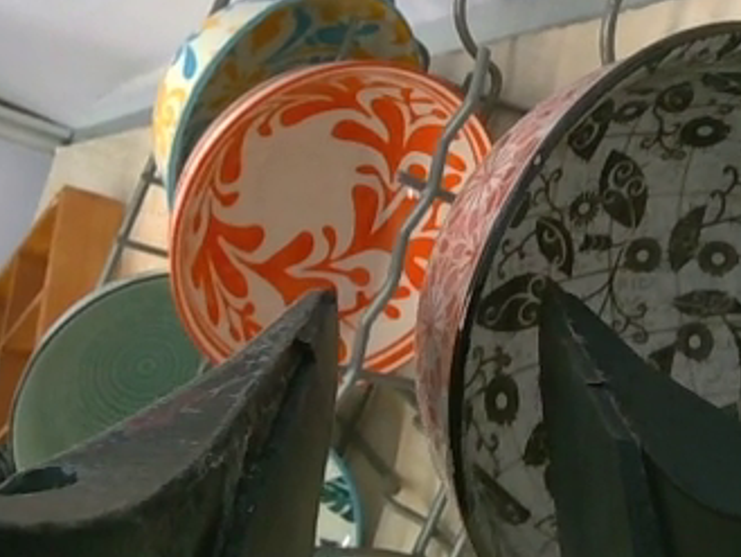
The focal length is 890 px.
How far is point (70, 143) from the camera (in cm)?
93.2
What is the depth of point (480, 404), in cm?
16.7
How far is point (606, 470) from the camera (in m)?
0.082
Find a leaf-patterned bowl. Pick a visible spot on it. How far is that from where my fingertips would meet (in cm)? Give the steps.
Where the fingertips would meet: at (441, 301), depth ~ 14.9 cm
Leaf-patterned bowl: at (266, 37), depth ~ 30.2 cm
Ahead = object depth - fingertip depth = 30.2 - 14.9 = 15.3 cm
Right of the fingertips ~ -6.4 cm
Down from the fingertips ~ -6.9 cm
Straight-line distance = sqrt(ahead**2 + right**2 + down**2) = sqrt(15.3**2 + (-6.4)**2 + (-6.9)**2) = 18.0 cm
